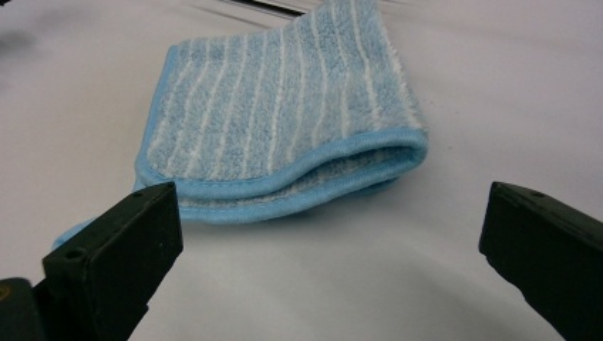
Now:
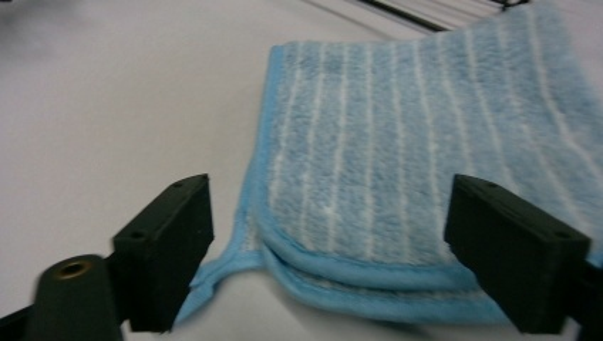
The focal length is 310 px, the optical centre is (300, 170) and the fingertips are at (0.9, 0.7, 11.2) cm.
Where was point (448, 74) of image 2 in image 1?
[301, 46]
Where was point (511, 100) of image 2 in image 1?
[341, 57]
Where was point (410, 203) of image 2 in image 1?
[253, 139]
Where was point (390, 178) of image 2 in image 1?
[242, 124]
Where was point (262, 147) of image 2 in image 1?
[152, 117]
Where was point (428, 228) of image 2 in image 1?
[262, 153]
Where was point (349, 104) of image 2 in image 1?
[222, 79]
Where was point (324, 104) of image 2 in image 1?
[203, 81]
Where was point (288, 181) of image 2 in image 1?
[166, 138]
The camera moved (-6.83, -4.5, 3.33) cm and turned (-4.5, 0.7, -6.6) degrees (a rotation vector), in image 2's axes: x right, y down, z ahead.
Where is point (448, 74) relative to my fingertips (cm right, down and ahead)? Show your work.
In image 1: (301, 46)
Lens distortion: small
Without the rotation = (301, 46) rotated by (4.5, -0.7, 6.6) degrees = (313, 18)
Parallax in x = 313 - 448 = -135 px
Pixels from centre = 313 - 300 = 13 px
Depth = (focal length * move right - pixels from centre * move ahead) / parallax = (310 * (-6.83) - 13 * 3.33) / (-135) = (-2117.3 - 43.29) / (-135) = -2160.59 / (-135) = 16.0 cm
Right of the camera = (x - centre x) * depth / focal length = (448 - 300) * 16.0 / 310 = 7.6 cm
Down from the camera = (y - centre y) * depth / focal length = (74 - 170) * 16.0 / 310 = -5.0 cm
Offset = (right, down, depth) - fingertips = (7.6, -5.0, 16.0) - (0.9, 0.7, 11.2) = (6.7, -5.7, 4.8) cm
Between the fingers? no
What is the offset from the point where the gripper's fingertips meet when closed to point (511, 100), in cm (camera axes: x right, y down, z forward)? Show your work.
In image 1: (341, 57)
Lens distortion: small
Without the rotation = (341, 57) rotated by (4.5, -0.7, 6.6) degrees = (353, 34)
Parallax in x = 353 - 511 = -158 px
Pixels from centre = 353 - 300 = 53 px
Depth = (focal length * move right - pixels from centre * move ahead) / parallax = (310 * (-6.83) - 53 * 3.33) / (-158) = (-2117.3 - 176.49) / (-158) = -2293.79 / (-158) = 14.5 cm
Right of the camera = (x - centre x) * depth / focal length = (511 - 300) * 14.5 / 310 = 9.9 cm
Down from the camera = (y - centre y) * depth / focal length = (100 - 170) * 14.5 / 310 = -3.3 cm
Offset = (right, down, depth) - fingertips = (9.9, -3.3, 14.5) - (0.9, 0.7, 11.2) = (9.0, -4.0, 3.3) cm
Between the fingers? no
